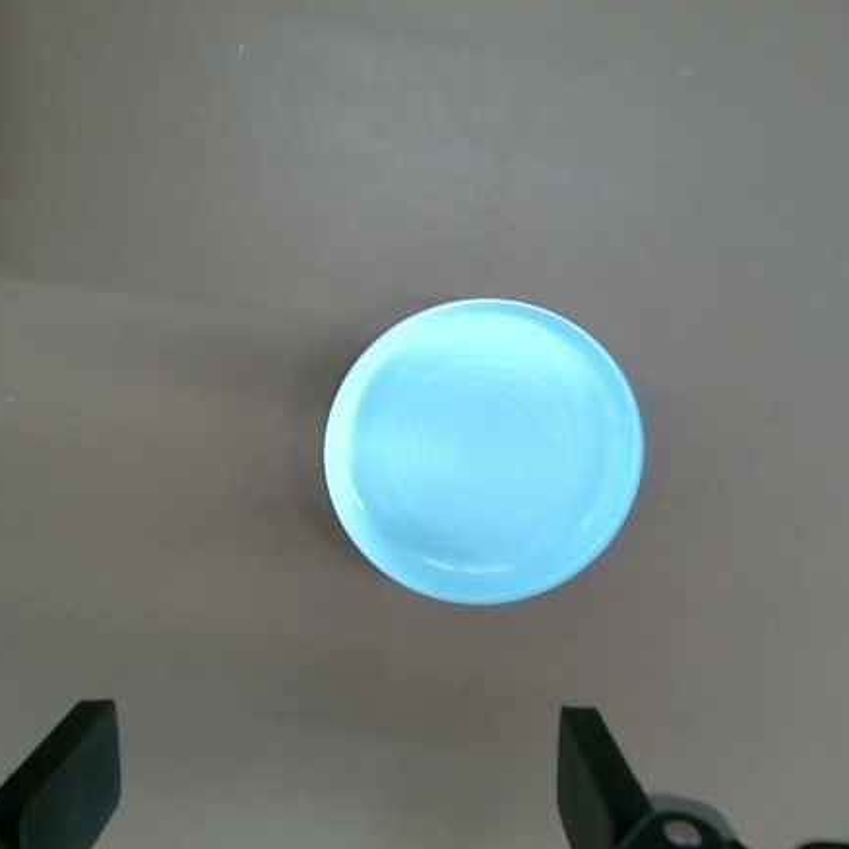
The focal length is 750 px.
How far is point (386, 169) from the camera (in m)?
0.42
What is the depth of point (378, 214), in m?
0.42
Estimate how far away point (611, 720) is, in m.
0.50
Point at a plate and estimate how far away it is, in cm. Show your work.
Location: (483, 439)
Edge pixels: (324, 451), (642, 451)
Apparent size = 642 − 324 = 318 px
Real size ≈ 18.6 cm
Depth = focal length × real size / apparent size = 750 × 18.6 / 318 = 43.9 cm
